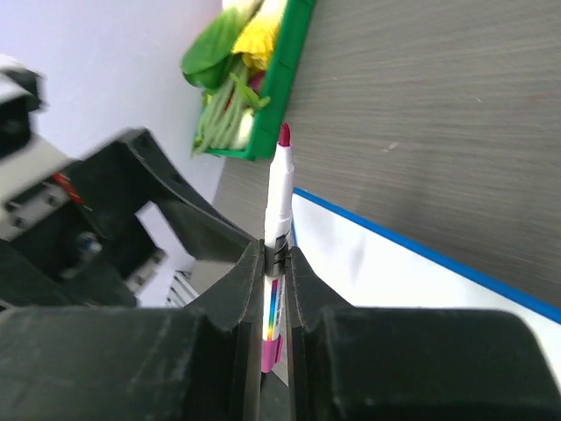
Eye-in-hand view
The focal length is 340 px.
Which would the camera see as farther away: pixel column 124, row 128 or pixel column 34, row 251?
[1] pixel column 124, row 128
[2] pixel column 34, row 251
[1] pixel column 124, row 128
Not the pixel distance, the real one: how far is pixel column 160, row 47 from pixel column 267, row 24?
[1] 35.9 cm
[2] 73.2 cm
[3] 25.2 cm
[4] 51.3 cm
[3] 25.2 cm
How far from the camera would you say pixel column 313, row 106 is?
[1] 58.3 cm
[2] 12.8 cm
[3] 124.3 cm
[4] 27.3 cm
[1] 58.3 cm
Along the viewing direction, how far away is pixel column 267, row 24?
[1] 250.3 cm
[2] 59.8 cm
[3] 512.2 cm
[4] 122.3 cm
[2] 59.8 cm
